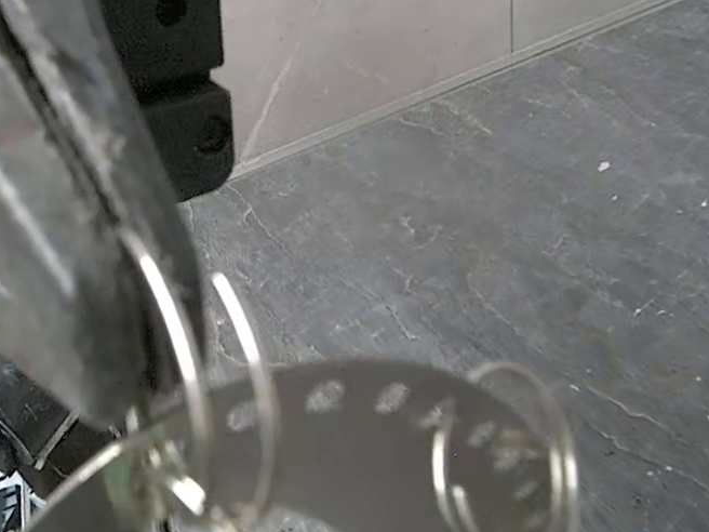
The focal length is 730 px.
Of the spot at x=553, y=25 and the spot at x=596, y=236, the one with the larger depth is the spot at x=553, y=25.
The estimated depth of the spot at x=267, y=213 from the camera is 24.6 inches.
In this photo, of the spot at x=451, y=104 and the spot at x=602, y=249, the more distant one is the spot at x=451, y=104.
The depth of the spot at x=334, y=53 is 28.4 inches.
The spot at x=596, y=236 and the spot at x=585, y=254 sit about 0.7 inches from each other.
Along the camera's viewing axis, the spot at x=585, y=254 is 21.4 inches out.
